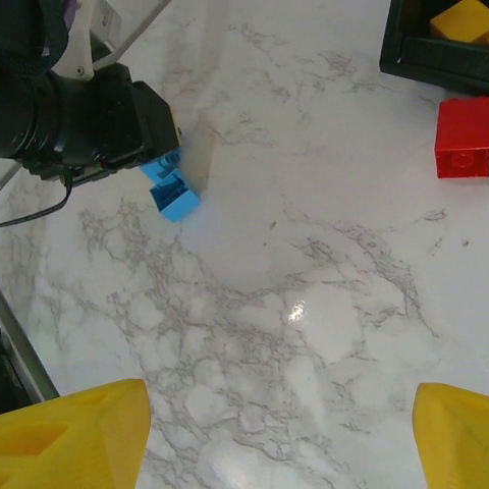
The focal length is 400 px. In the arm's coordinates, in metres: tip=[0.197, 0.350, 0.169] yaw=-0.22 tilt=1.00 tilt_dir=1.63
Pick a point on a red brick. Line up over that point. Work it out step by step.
Red brick: pixel (465, 137)
Going straight down, the gripper lands at: (392, 442)
Offset right in the image ≈ 0.069 m
Offset up in the image ≈ 0.162 m
Image right, in the arm's axes = (cos(yaw), sin(yaw)) = (cos(-0.22), sin(-0.22)) = (0.976, -0.218)
Image up, in the arm's axes = (-sin(yaw), cos(yaw)) = (0.218, 0.976)
Move = offset right * image right + offset up * image up = 0.069 * (0.976, -0.218) + 0.162 * (0.218, 0.976) = (0.103, 0.143) m
Goal = tip + move = (0.197, 0.350) + (0.103, 0.143) = (0.300, 0.493) m
Distance to move = sqrt(0.103^2 + 0.143^2) = 0.176 m
Lined up before the move (within 0.02 m)? 0.176 >= 0.02, so no
